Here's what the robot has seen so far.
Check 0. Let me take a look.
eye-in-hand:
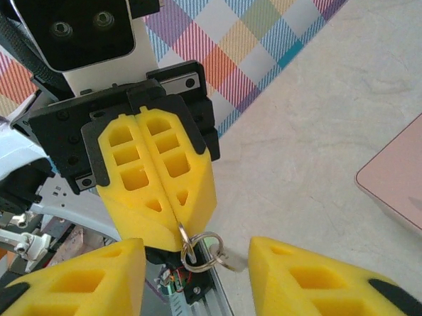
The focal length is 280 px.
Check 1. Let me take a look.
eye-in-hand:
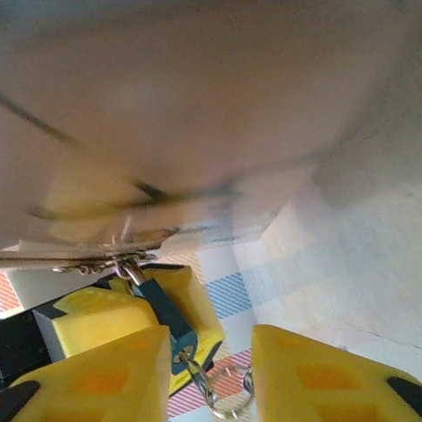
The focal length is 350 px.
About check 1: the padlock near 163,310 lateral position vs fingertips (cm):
1.5 left
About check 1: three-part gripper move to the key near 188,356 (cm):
0.7 left, 2.5 down, 1.7 forward
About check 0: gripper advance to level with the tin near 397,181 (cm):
19.4
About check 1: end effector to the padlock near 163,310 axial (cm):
1.9
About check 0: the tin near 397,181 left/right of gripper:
right
